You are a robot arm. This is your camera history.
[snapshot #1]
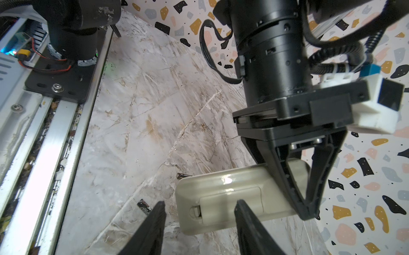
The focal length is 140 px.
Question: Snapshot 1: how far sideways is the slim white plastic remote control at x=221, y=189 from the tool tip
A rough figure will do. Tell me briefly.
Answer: Maybe 2 centimetres right.

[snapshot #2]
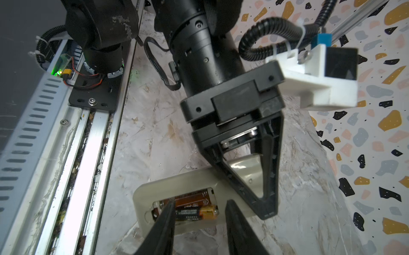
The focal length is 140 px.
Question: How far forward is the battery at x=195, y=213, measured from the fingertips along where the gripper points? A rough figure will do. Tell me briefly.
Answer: Roughly 2 centimetres.

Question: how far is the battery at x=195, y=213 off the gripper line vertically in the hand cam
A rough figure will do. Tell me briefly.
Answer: Should be 3 centimetres down.

